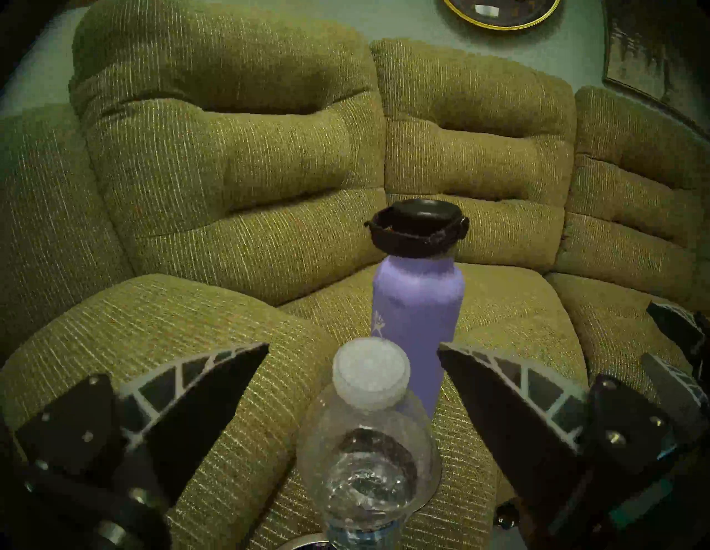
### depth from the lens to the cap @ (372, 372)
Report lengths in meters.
0.093

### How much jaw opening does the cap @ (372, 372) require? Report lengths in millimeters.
27

